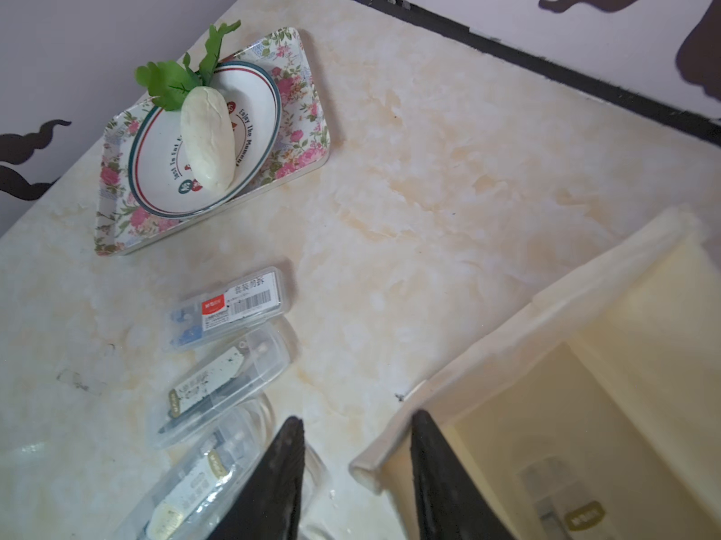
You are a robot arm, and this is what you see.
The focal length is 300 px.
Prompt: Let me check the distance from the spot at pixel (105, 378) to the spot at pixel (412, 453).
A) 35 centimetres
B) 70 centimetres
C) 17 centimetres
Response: A

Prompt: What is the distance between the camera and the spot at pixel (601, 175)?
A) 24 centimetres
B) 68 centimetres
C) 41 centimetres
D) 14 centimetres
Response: A

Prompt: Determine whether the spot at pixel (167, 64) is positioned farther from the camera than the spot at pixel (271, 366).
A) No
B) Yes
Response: B

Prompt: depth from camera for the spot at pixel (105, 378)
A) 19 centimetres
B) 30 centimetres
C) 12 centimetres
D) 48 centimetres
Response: B

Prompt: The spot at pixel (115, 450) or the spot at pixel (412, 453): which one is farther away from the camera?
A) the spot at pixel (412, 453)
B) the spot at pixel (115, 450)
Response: B

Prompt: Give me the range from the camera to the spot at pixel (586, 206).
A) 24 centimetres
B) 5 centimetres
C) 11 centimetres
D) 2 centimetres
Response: A

